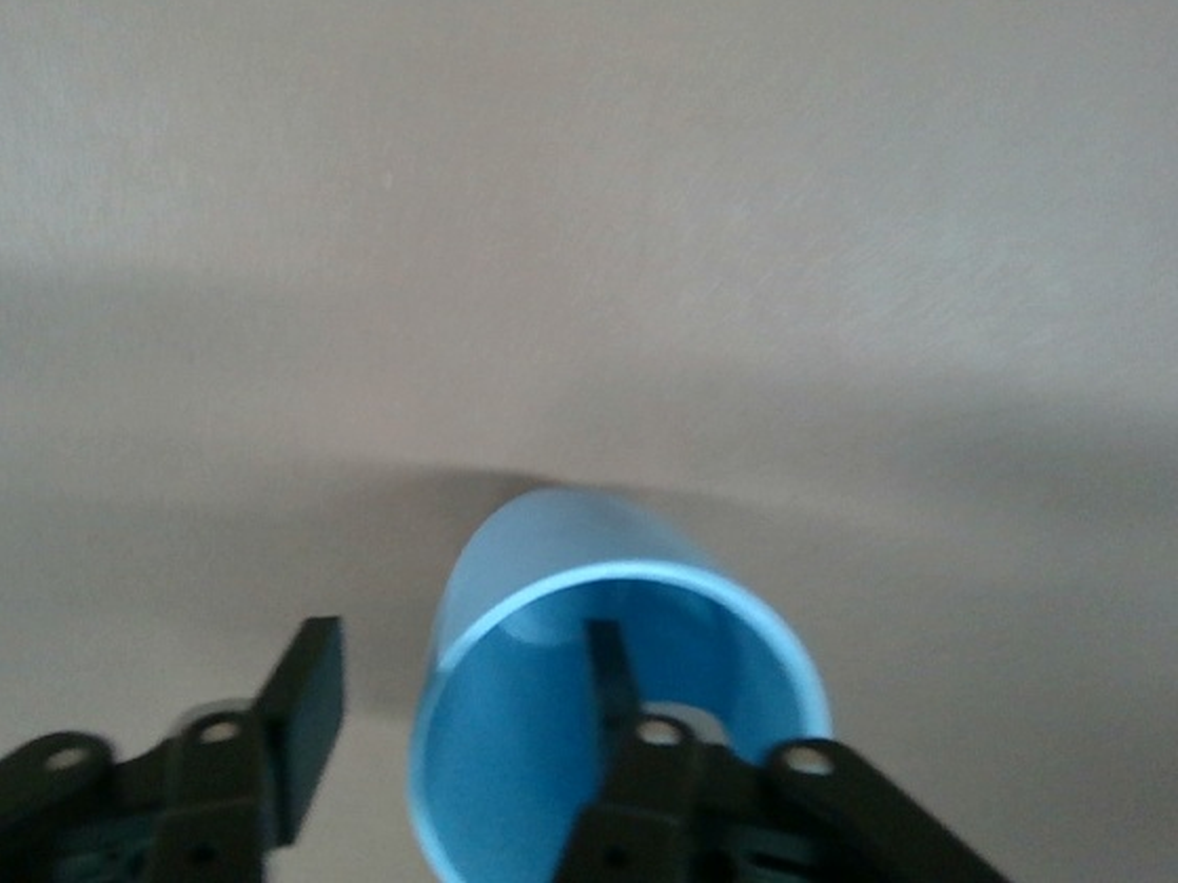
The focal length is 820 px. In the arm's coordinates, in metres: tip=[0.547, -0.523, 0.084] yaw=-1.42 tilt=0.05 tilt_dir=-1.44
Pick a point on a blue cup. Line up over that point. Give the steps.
Blue cup: at (534, 736)
Spot straight below the gripper: (458, 695)
Error right in the picture: about 0.018 m
Error up in the picture: about -0.029 m
Picture right, in the arm's axes = (cos(yaw), sin(yaw)) = (cos(-1.42), sin(-1.42)) = (0.150, -0.989)
Picture up, in the arm's axes = (-sin(yaw), cos(yaw)) = (0.989, 0.150)
Move = error right * picture right + error up * picture up = 0.018 * (0.150, -0.989) + (-0.029) * (0.989, 0.150) = (-0.026, -0.022) m
Target = tip + move = (0.547, -0.523) + (-0.026, -0.022) = (0.521, -0.545) m
Length of the move = sqrt((-0.026)^2 + (-0.022)^2) = 0.034 m
Lined up before the move (within 0.02 m)? 0.034 >= 0.02, so no
